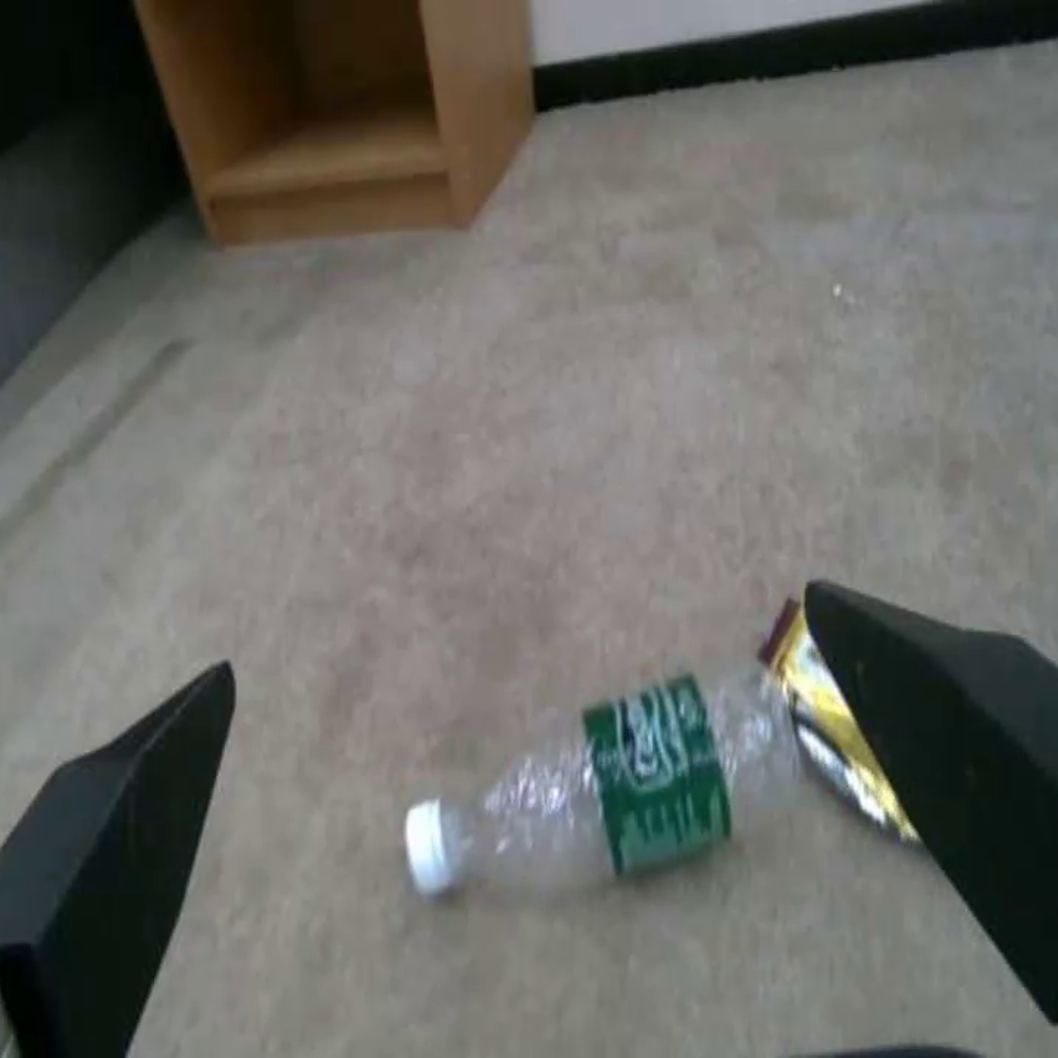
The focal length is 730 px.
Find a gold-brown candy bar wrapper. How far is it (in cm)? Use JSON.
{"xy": [832, 739], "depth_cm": 33.9}
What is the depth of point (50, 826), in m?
0.09
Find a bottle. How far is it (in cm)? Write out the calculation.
Location: (660, 773)
Opposite edges: (409, 860), (793, 729)
Span in the image = √((793 − 409)² + (860 − 729)²) = 406 px
Physical span ≈ 17.6 cm
Distance from the camera = focal length × physical span / span in the image = 730 × 17.6 / 406 = 31.6 cm
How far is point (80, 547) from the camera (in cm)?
61.7
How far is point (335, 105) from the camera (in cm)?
108.9
